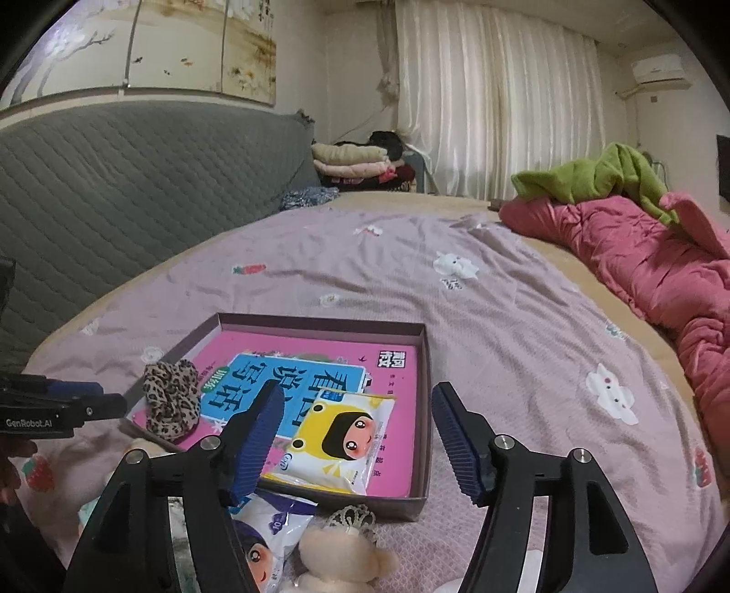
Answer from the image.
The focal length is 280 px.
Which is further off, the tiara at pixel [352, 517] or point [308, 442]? Point [308, 442].
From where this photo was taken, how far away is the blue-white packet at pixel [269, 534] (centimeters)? 12.5 centimeters.
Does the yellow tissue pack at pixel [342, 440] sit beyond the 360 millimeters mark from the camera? No.
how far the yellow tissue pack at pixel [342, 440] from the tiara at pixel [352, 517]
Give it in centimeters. 6.9 centimeters.
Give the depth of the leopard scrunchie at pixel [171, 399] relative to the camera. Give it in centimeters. 22.3 centimeters.
